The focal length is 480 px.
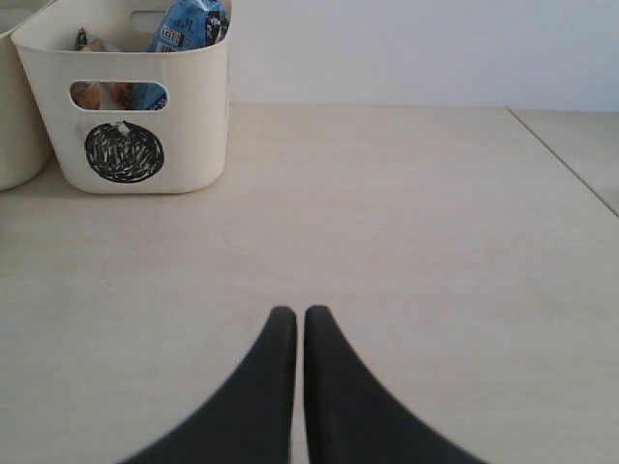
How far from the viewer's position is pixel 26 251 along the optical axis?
400 mm

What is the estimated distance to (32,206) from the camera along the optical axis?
45.2 centimetres

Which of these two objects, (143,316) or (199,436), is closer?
(199,436)

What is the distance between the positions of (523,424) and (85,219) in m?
0.385

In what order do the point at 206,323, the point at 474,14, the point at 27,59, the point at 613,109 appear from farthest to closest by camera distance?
1. the point at 613,109
2. the point at 474,14
3. the point at 27,59
4. the point at 206,323

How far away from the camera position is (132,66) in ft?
1.248

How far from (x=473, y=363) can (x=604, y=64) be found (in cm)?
53.8

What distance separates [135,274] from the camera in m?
0.385

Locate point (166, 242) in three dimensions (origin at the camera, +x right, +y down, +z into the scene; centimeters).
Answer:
(-12.3, 2.6, 41.9)

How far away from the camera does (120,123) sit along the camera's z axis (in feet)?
1.359

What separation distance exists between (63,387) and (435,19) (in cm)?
56.6

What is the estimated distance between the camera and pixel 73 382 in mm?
304

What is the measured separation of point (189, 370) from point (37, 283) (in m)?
0.151

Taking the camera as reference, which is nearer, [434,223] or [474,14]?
[434,223]

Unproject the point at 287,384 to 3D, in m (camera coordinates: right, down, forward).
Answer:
(-0.003, 0.030, 0.082)

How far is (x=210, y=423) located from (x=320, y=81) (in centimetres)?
62.0

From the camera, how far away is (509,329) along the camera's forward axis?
35.6 cm

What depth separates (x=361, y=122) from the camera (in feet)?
2.085

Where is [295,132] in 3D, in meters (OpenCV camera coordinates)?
(-0.015, -0.100, 0.603)

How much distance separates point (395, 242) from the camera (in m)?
0.433

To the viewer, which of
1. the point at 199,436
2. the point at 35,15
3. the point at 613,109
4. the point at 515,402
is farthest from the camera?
the point at 613,109

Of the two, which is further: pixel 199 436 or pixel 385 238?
pixel 385 238

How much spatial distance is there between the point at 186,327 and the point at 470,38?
1.692ft
